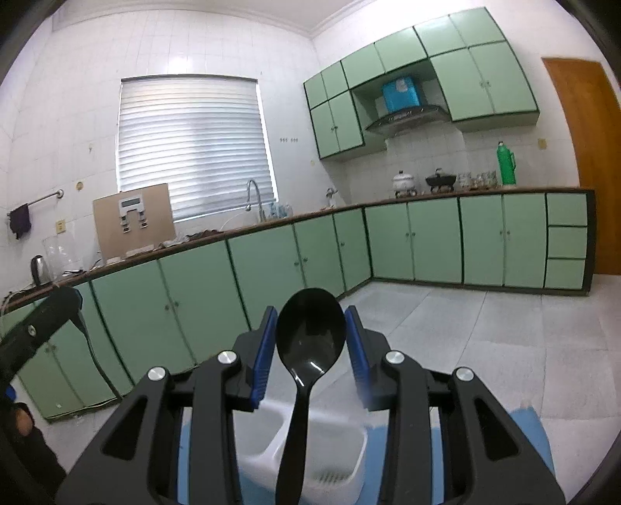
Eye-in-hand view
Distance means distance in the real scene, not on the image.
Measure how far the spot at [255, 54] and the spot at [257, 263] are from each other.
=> 2.37 metres.
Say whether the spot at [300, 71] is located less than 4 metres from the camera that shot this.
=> Yes.
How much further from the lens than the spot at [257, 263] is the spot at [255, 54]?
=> 0.43 metres.
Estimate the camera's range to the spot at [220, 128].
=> 1.82 metres.
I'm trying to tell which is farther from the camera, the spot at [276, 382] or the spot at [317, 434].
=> The spot at [276, 382].
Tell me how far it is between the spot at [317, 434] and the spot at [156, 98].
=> 2.35 metres.
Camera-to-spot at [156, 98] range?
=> 1.38 metres.
